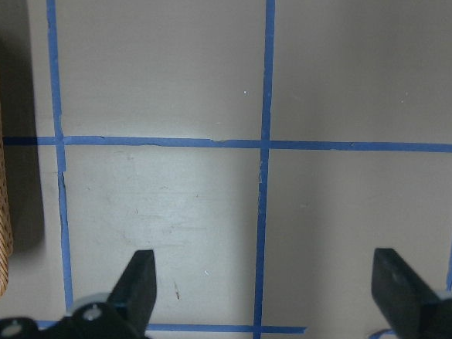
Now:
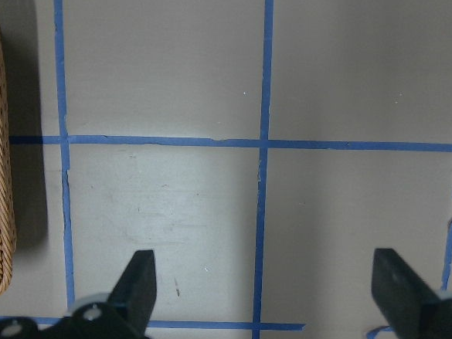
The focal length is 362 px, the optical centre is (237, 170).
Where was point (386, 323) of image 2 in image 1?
[388, 326]
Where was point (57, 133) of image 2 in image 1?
[52, 134]
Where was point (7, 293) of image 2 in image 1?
[3, 298]
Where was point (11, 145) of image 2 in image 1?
[5, 146]
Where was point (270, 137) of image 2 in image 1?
[271, 138]
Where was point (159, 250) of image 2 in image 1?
[158, 253]
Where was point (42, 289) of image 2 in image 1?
[40, 292]
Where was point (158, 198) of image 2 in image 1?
[157, 200]
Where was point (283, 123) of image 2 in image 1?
[285, 124]
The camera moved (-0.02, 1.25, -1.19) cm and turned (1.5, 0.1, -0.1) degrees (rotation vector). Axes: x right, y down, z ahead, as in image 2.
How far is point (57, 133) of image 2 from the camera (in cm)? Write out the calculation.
Same point in image 1: (52, 134)
Lens distortion: small
With the camera's turn undone = (52, 134) rotated by (-1.5, -0.1, 0.1) degrees = (52, 143)
Disparity in y = 143 - 133 = 10 px
Pixels from centre = 143 - 170 = -27 px
Depth = (focal length × move down - pixels from centre × move ahead) / disparity = (362 × 1.25 - (-27) × (-1.19)) / 10 = (452.5 - 32.13) / 10 = 420.37 / 10 = 42.0 cm
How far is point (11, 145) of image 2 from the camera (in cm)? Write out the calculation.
Same point in image 1: (5, 146)
Lens distortion: small
With the camera's turn undone = (5, 146) rotated by (-1.5, -0.1, 0.1) degrees = (4, 155)
Disparity in y = 155 - 145 = 10 px
Pixels from centre = 155 - 170 = -15 px
Depth = (focal length × move down - pixels from centre × move ahead) / disparity = (362 × 1.25 - (-15) × (-1.19)) / 10 = (452.5 - 17.85) / 10 = 434.65 / 10 = 43.5 cm
